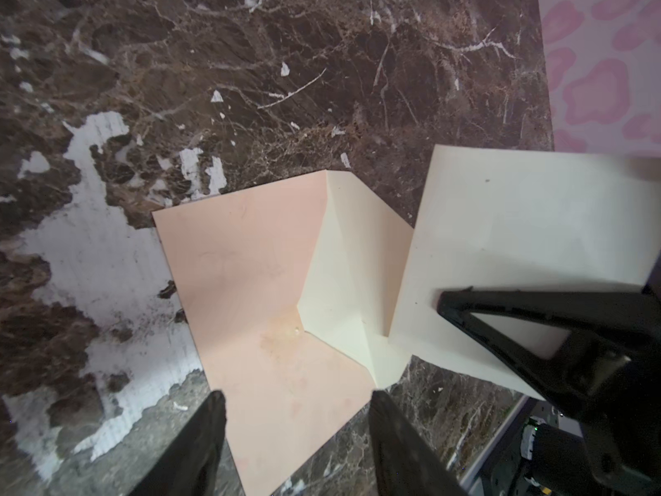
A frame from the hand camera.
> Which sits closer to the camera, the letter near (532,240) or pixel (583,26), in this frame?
letter near (532,240)
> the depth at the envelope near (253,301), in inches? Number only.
6.1
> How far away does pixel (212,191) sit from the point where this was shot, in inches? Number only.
5.6
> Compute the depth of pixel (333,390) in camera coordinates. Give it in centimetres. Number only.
19.1
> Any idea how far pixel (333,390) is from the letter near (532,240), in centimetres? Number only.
14.0
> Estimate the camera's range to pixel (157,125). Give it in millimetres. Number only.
127
